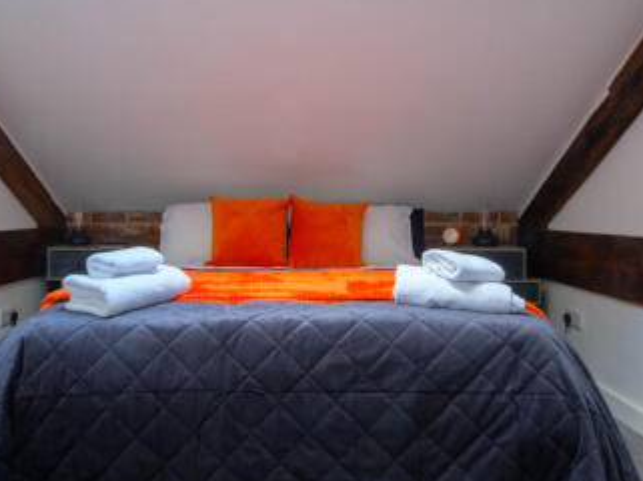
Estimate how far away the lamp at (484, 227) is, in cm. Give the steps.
Edge pixels: (485, 211), (485, 247)
Actual span ≈ 20.9 cm
Span in pixels = 247 - 211 = 36 px
Focal length ≈ 400 px
Depth = focal length · actual span / span in pixels = 400 · 20.9 / 36 = 232.2 cm
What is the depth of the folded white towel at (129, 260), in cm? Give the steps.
Edge pixels: (85, 267), (163, 257)
Actual span ≈ 26.1 cm
Span in pixels = √((163 - 85)² + (267 - 257)²) = 79 px
Depth = focal length · actual span / span in pixels = 400 · 26.1 / 79 = 132.2 cm
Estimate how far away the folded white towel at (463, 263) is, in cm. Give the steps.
Edge pixels: (420, 259), (505, 276)
Actual span ≈ 28.1 cm
Span in pixels = √((505 - 420)² + (276 - 259)²) = 87 px
Depth = focal length · actual span / span in pixels = 400 · 28.1 / 87 = 129.2 cm
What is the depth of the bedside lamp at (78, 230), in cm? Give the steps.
Edge pixels: (73, 212), (82, 245)
Actual span ≈ 19.9 cm
Span in pixels = √((82 - 73)² + (245 - 212)²) = 34 px
Depth = focal length · actual span / span in pixels = 400 · 19.9 / 34 = 234.1 cm
